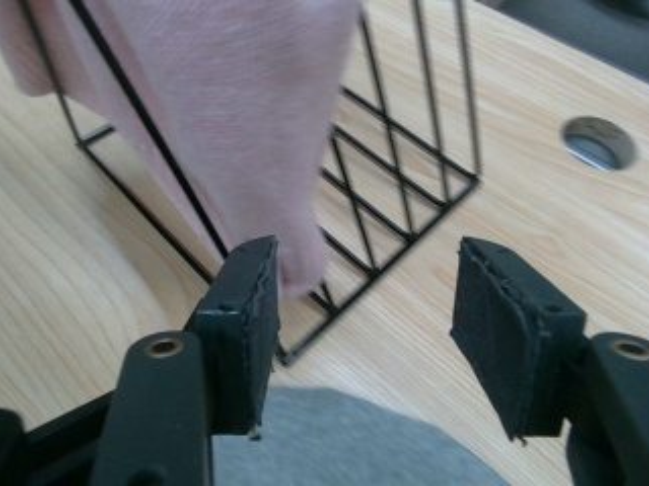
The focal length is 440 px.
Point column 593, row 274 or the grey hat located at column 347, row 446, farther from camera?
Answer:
Point column 593, row 274
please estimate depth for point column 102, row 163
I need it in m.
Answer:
0.263 metres
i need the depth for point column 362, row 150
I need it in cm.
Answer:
27.5 centimetres
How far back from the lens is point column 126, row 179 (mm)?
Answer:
259 millimetres
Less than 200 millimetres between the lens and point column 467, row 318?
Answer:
Yes
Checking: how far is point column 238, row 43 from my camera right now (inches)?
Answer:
4.5 inches
